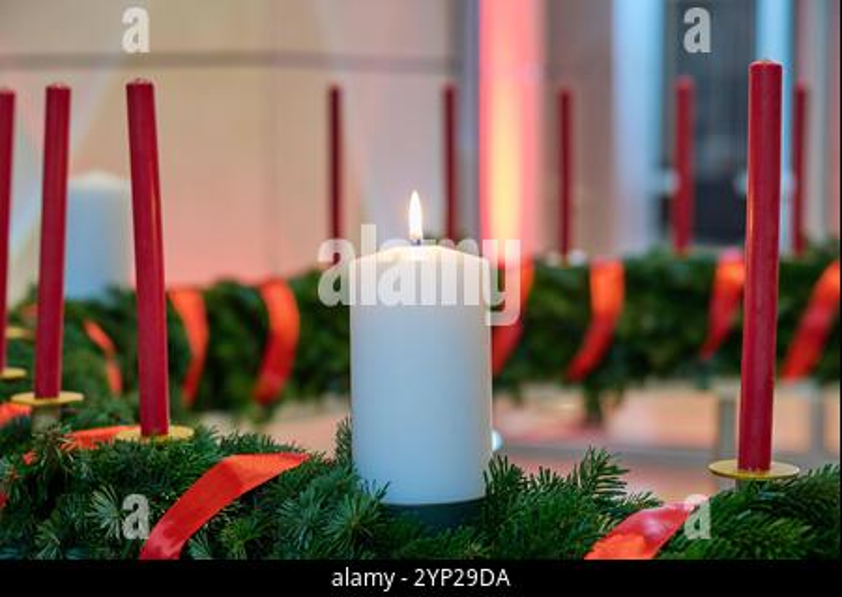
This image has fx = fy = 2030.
What's the range from the camera to the lit candle flame at pixel (x=416, y=219)?
I'd say 1.37 m.
How far from the camera would you say the red satin ribbon at pixel (x=212, y=498) is?
1.33 m from the camera.
Please tell me the depth of the candle holder base plate at pixel (x=440, y=513) as seen from the camera.
The depth is 1.33 m.
